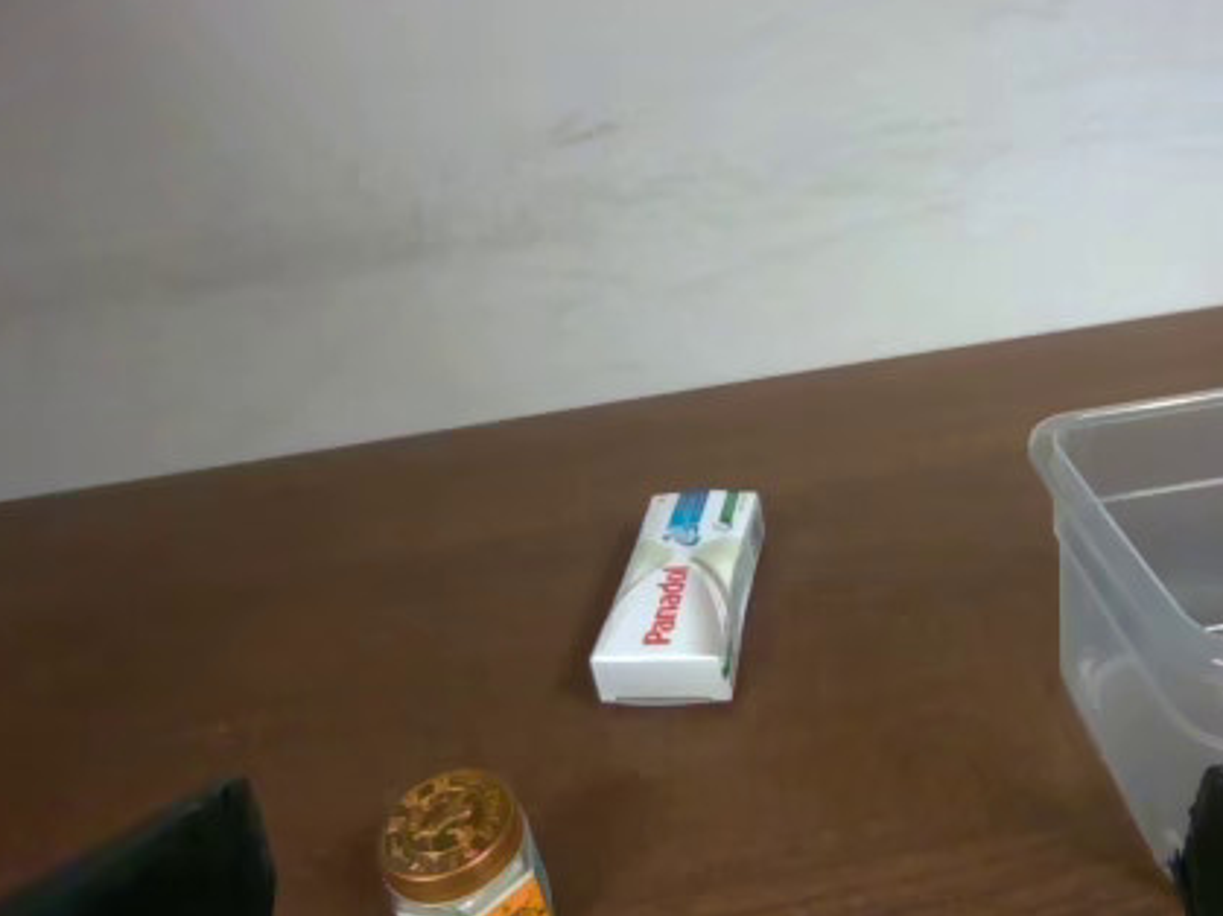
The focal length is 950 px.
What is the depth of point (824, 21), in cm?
52.7
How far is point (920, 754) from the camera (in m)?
0.33
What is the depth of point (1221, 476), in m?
0.32
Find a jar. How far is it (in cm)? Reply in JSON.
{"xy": [462, 870], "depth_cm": 24.8}
